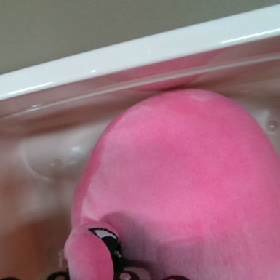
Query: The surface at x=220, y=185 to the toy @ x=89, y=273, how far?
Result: 9.3 cm.
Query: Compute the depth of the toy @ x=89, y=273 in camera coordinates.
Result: 10.3 cm.
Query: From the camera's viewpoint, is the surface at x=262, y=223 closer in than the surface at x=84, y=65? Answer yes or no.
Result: No.
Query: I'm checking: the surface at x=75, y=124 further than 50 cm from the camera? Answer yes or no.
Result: No.
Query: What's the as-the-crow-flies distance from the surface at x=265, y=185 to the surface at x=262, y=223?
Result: 2.4 cm.
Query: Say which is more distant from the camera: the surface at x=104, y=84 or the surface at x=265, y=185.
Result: The surface at x=265, y=185.
